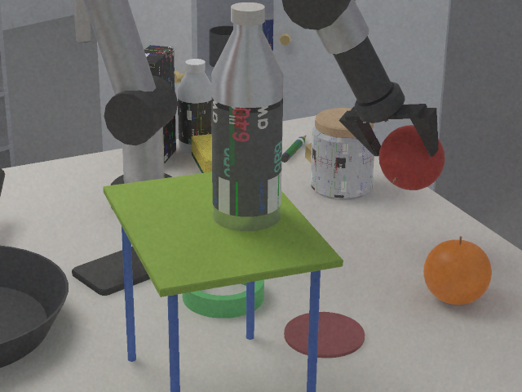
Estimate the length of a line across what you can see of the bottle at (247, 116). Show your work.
Physical size ~ 6.4 cm
Endpoints: (212, 116), (282, 116)
Size in pixels = 282 - 212 = 70 px
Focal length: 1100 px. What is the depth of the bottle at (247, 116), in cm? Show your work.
Distance from the camera = focal length * physical size / size in pixels = 1100 * 6.4 / 70 = 100.6 cm
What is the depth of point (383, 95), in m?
1.315
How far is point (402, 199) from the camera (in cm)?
157.0
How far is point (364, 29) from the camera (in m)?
1.278
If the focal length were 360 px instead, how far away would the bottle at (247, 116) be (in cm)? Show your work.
Distance from the camera = focal length * physical size / size in pixels = 360 * 6.4 / 70 = 32.9 cm
